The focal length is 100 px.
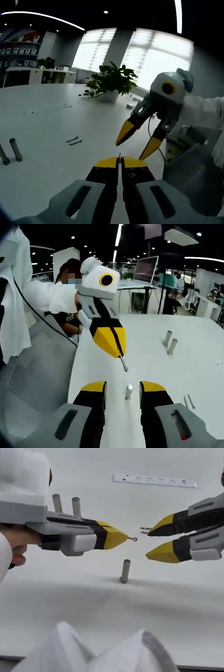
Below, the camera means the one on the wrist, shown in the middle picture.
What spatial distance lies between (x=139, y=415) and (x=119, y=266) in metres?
5.65

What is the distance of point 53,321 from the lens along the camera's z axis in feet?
1.01

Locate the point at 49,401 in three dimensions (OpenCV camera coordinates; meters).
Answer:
(-0.172, 0.172, 0.180)

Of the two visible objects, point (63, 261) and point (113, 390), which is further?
point (63, 261)

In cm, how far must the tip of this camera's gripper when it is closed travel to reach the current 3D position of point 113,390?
13.3

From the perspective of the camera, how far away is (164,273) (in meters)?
1.33

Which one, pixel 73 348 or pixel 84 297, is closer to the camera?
pixel 84 297

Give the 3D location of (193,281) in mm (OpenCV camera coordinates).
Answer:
(4357, -3064, 3362)

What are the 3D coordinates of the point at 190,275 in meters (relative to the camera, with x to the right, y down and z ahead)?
(4.255, -3.445, 3.347)

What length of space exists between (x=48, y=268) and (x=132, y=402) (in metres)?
4.98

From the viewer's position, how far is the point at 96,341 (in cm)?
14.8

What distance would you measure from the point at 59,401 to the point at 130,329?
0.42m

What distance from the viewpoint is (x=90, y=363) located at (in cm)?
31.0

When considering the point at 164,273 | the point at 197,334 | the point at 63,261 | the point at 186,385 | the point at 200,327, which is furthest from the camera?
the point at 63,261

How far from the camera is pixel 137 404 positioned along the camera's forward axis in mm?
192

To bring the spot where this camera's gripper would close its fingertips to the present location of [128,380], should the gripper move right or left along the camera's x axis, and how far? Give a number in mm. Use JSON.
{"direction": "right", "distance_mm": 34}

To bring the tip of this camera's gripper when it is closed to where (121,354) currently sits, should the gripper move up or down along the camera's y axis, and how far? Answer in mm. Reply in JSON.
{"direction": "up", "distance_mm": 39}

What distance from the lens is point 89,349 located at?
363 millimetres

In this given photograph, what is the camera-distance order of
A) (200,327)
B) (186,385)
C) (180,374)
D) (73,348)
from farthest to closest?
(200,327), (73,348), (180,374), (186,385)

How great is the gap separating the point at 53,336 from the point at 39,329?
0.06 m

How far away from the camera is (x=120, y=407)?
0.627 feet

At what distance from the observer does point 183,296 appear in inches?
70.68

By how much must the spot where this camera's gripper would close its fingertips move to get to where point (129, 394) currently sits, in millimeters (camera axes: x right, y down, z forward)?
(25, 62, 64)

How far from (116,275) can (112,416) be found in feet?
0.98

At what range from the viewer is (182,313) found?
2.18m

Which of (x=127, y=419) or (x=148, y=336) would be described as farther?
(x=148, y=336)

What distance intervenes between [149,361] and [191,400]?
197 mm
